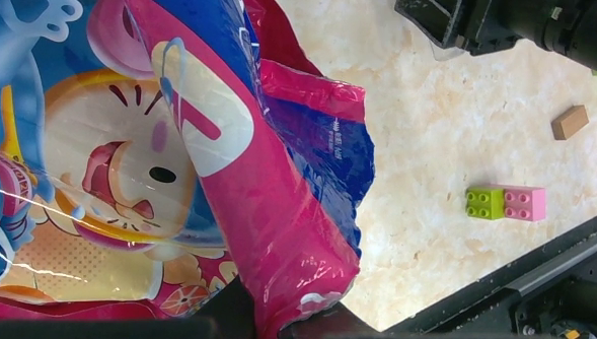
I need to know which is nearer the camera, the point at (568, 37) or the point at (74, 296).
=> The point at (74, 296).
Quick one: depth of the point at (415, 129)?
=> 0.450 m.
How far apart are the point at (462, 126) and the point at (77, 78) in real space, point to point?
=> 0.426 m.
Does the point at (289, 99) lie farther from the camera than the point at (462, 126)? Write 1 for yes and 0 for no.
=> 0
